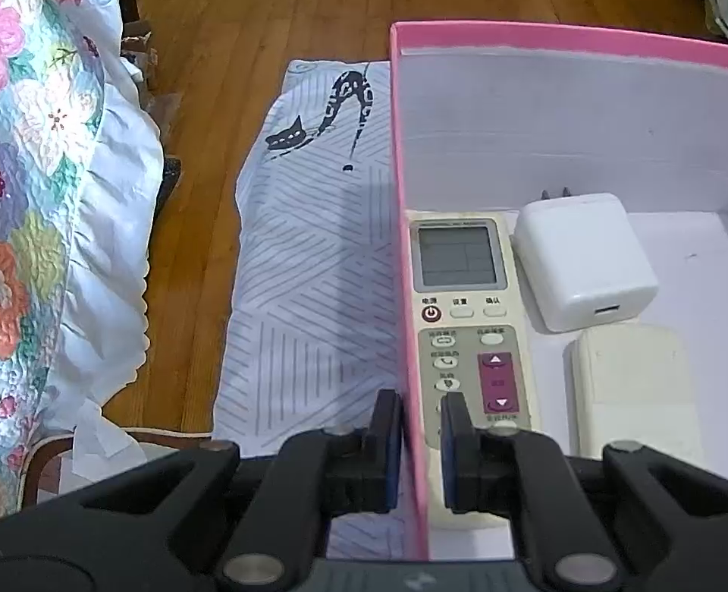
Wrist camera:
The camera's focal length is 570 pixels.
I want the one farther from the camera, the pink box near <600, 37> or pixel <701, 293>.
Pixel <701, 293>.

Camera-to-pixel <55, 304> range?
~767 mm.

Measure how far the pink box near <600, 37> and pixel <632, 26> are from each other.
~1530 mm.

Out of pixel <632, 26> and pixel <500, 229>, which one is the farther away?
Pixel <632, 26>.

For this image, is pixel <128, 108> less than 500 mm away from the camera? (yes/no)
No.

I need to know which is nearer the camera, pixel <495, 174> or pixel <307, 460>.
Pixel <307, 460>.

